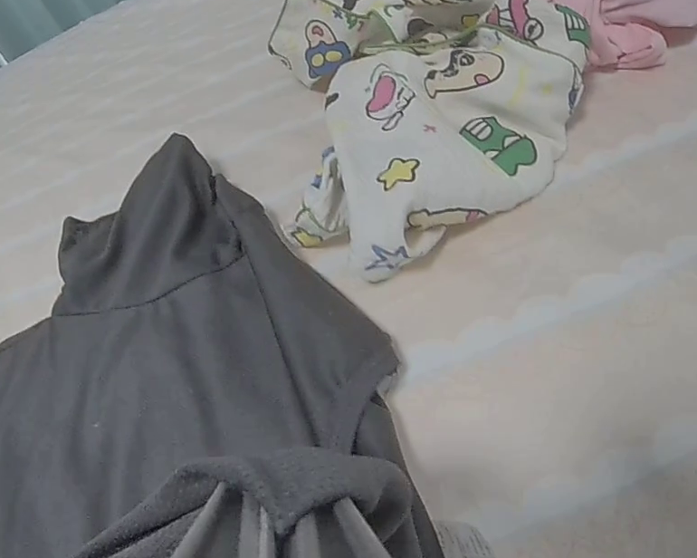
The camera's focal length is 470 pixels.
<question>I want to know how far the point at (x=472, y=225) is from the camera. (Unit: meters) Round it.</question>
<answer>0.26 m</answer>
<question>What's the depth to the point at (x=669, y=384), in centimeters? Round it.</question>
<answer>18 cm</answer>
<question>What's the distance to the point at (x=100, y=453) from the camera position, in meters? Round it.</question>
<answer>0.22 m</answer>
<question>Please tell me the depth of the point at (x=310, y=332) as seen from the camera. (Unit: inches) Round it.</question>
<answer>9 in</answer>
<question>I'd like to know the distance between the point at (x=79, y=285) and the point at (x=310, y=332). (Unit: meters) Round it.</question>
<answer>0.18 m</answer>
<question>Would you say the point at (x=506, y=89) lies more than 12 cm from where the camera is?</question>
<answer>yes</answer>
